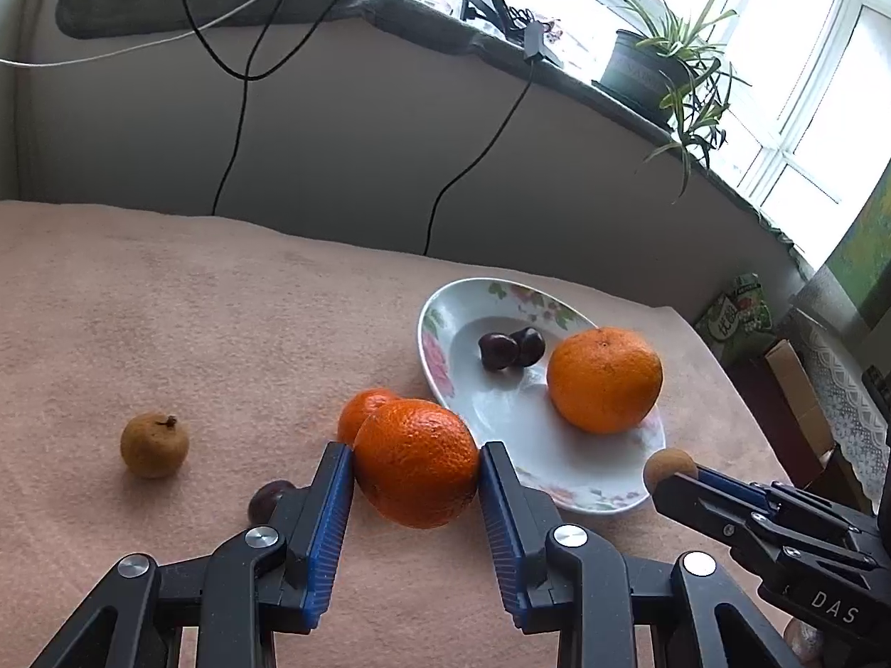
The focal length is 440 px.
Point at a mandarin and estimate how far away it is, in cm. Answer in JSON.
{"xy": [418, 474], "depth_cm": 10.7}
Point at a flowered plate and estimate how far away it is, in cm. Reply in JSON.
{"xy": [500, 413], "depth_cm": 25.5}
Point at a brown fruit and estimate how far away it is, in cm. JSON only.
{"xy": [155, 445], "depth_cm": 14.6}
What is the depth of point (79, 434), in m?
0.150
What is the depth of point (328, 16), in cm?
30.8
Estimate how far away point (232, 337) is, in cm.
22.6
